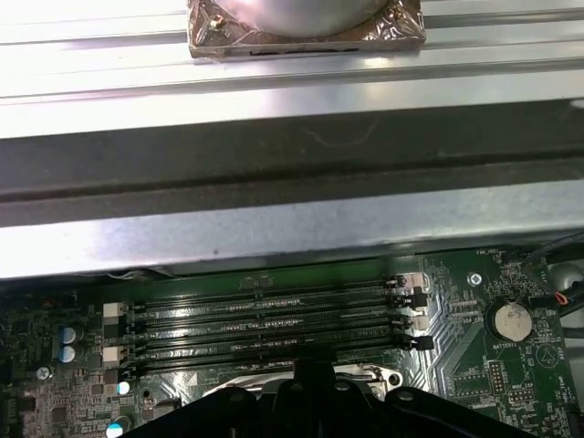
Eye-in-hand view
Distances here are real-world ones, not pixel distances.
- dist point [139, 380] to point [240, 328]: 5.8cm.
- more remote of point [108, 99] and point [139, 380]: Point [108, 99].
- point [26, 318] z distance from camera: 18.9cm.
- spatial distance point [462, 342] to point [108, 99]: 26.6cm.
